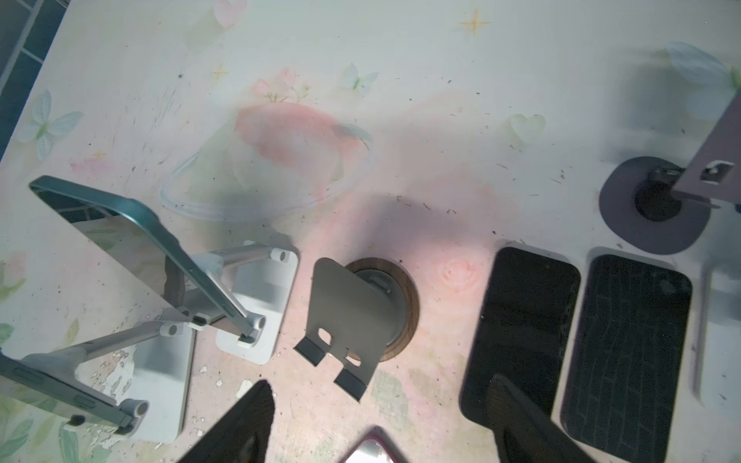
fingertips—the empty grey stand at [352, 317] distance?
9.3 cm
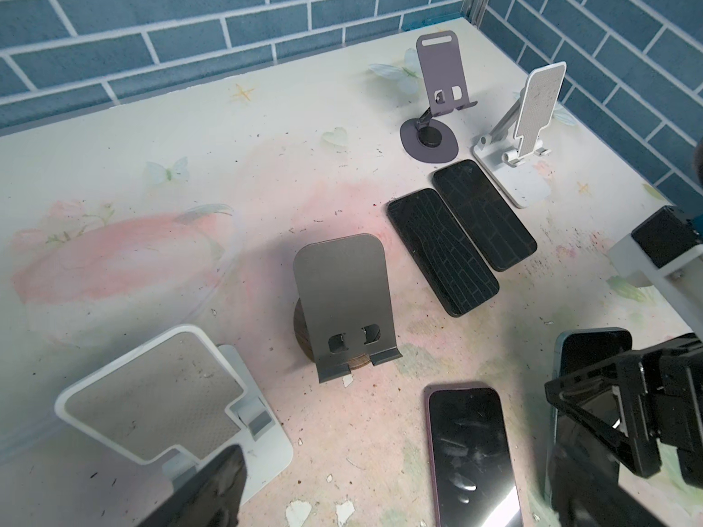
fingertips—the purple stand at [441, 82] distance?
37.3 cm
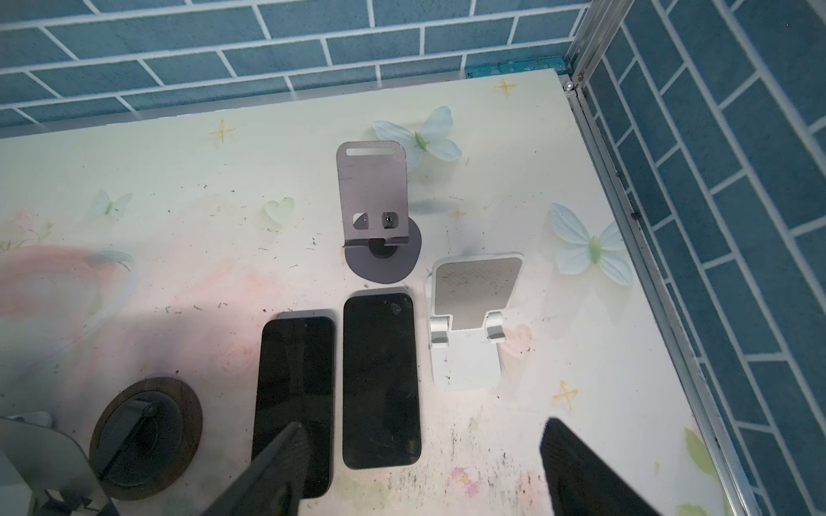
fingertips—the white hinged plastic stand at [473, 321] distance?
17.4 cm
